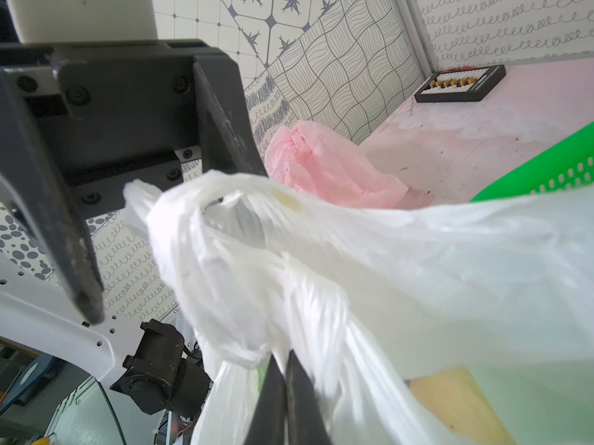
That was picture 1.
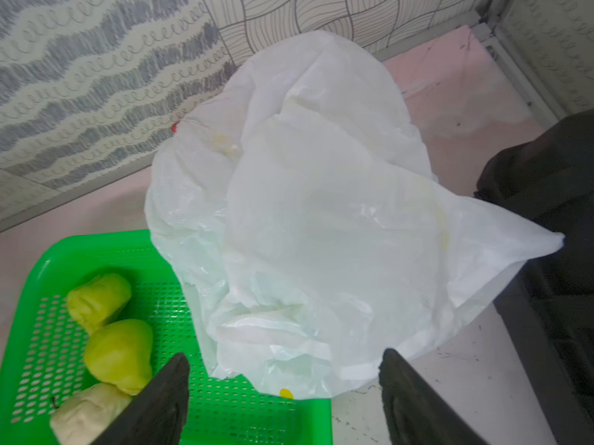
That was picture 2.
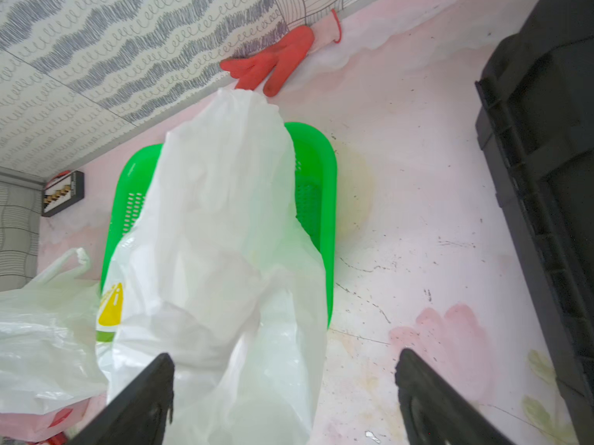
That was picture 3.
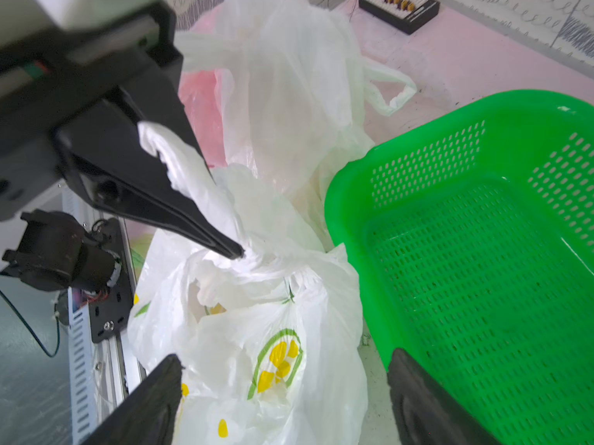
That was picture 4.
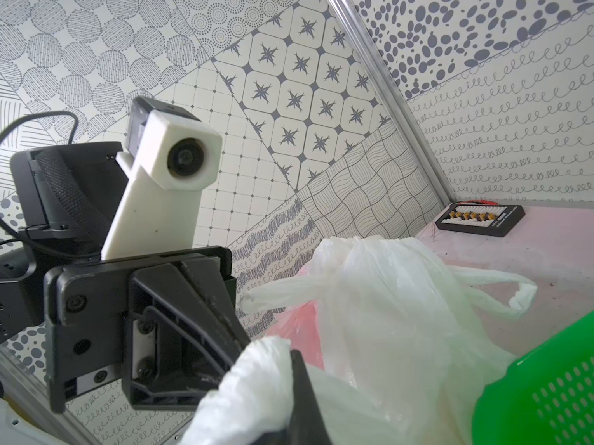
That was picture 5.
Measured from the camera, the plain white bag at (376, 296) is 23.1 cm away.
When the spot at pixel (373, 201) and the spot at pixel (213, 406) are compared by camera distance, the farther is the spot at pixel (373, 201).
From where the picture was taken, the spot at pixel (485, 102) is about 50.3 cm away.
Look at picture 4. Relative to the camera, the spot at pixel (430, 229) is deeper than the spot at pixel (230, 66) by 13.1 cm.
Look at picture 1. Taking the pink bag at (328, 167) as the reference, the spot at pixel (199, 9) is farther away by 9.9 cm.
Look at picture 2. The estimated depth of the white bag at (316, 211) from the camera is 18.2 cm.
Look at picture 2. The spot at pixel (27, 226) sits 45.8 cm from the camera.
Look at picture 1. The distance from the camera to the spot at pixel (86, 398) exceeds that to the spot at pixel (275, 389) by 55.7 cm.
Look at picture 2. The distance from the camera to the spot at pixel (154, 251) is 31.2 cm.
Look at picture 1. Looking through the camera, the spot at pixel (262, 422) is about 6.4 cm away.
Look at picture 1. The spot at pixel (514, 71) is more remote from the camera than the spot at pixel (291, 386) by 39.3 cm.
